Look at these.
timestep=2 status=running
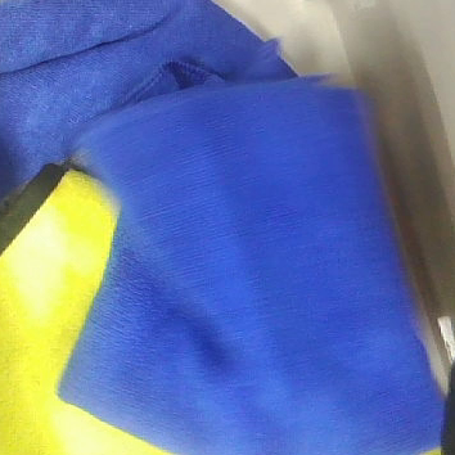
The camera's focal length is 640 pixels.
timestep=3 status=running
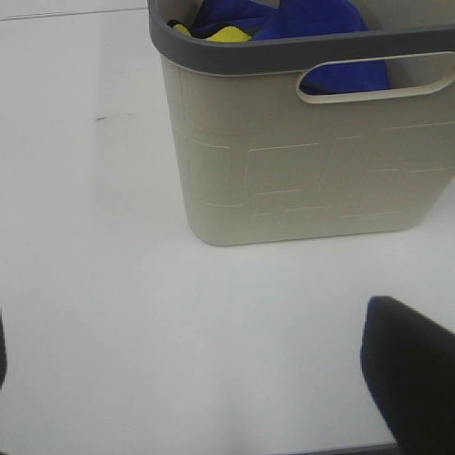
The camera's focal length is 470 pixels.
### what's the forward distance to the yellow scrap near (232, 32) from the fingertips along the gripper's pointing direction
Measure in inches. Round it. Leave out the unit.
17

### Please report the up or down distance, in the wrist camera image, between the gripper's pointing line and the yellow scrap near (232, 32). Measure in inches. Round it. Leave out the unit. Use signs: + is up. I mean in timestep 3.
3

